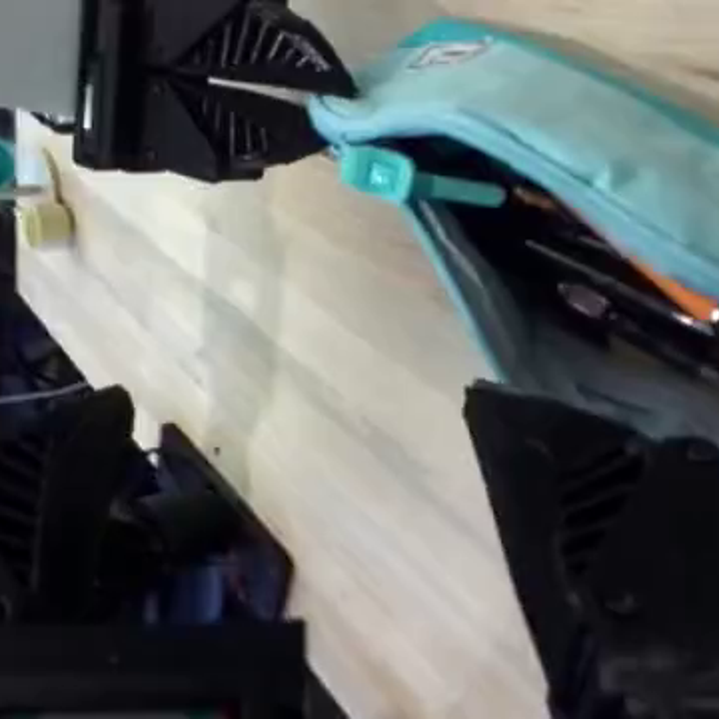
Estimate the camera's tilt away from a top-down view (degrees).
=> 50
